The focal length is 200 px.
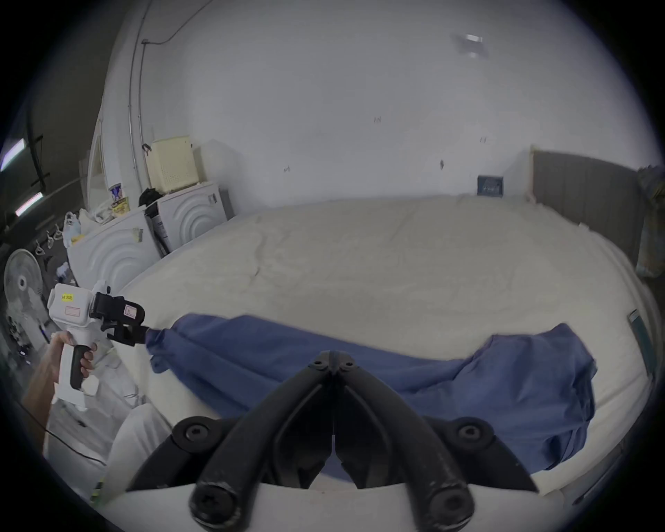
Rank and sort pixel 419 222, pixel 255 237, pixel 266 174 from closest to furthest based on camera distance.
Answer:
pixel 419 222, pixel 255 237, pixel 266 174

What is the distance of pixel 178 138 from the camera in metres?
1.045

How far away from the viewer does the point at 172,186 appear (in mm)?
1106

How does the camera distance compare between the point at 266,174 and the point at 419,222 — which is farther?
the point at 266,174

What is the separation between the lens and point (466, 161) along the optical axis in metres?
0.831

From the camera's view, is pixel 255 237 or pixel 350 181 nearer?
pixel 255 237

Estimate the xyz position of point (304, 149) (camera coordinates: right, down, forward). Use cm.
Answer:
(-18.0, -74.4, 111.1)

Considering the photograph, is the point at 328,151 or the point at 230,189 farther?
the point at 230,189

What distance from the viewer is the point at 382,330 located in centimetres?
25.4

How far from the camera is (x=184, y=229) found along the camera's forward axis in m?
1.061

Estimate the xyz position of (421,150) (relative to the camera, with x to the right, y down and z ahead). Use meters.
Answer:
(0.493, -0.640, 0.901)

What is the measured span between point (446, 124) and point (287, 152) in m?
0.998

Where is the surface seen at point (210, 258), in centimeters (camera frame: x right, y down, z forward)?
(-43.3, -2.6, 61.4)

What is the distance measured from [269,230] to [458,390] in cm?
76.8

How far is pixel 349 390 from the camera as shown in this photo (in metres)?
0.070

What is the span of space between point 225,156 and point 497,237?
1792 mm

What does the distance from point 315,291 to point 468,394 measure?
0.938ft

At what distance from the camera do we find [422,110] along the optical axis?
0.778m

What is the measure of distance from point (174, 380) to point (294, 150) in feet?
4.305

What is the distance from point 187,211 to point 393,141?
1.373 meters

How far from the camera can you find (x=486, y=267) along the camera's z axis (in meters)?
0.315

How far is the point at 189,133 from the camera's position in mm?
1272

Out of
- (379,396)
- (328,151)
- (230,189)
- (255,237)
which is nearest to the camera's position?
(379,396)
